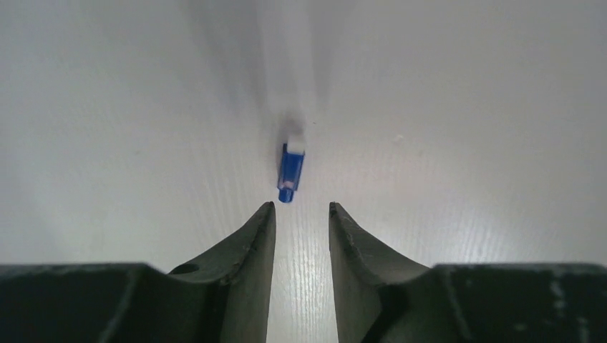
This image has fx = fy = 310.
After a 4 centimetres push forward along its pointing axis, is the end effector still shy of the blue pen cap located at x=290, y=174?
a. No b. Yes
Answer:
a. No
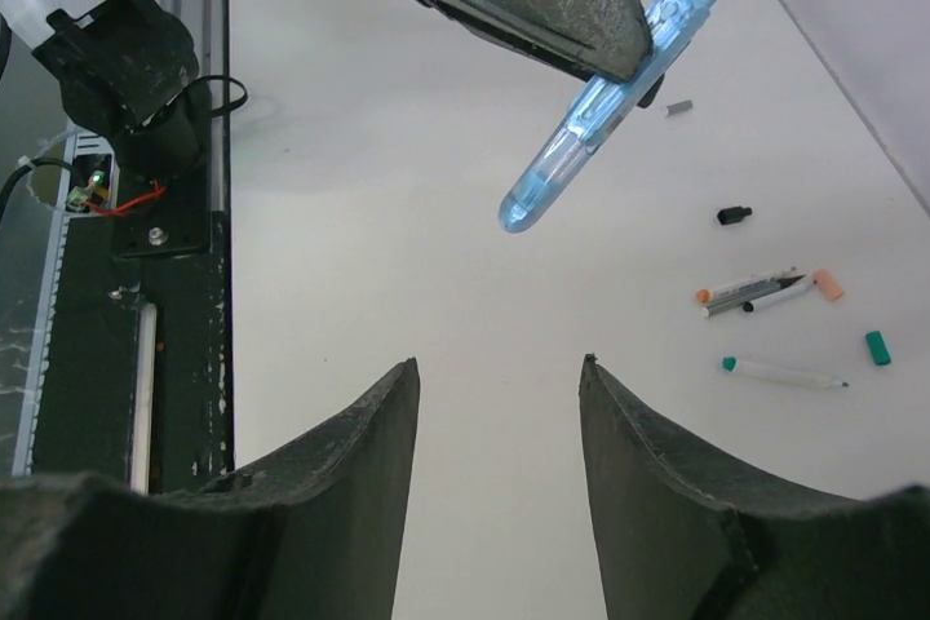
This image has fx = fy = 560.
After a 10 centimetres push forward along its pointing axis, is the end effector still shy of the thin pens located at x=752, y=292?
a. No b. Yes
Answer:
b. Yes
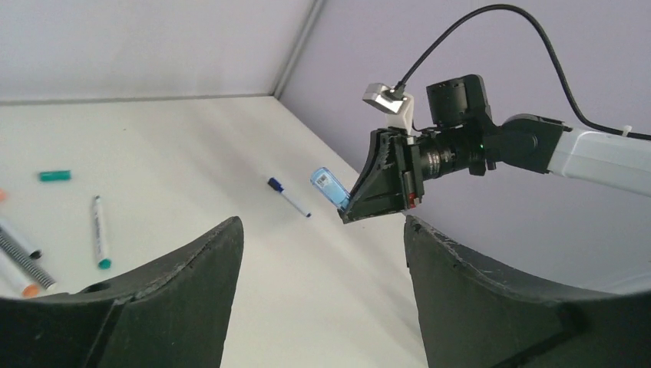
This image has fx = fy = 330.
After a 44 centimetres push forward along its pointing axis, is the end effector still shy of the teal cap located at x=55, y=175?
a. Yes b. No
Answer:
b. No
